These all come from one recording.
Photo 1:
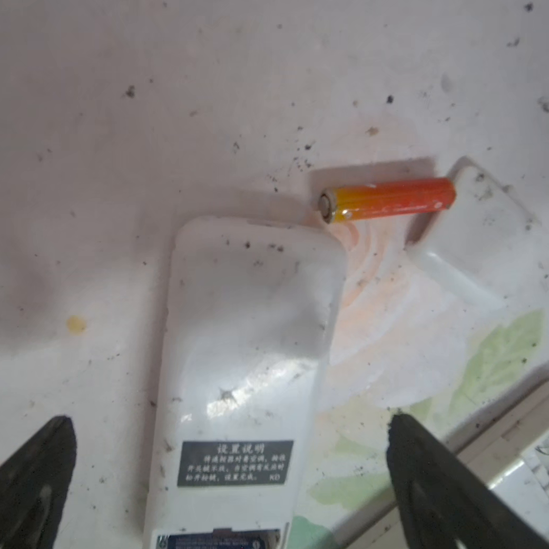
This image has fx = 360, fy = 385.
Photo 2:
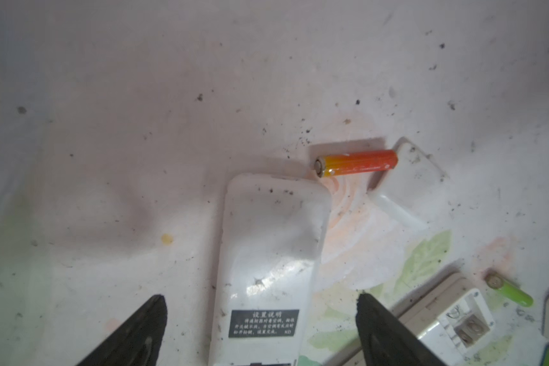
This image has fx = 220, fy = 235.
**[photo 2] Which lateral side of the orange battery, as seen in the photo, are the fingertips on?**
Left.

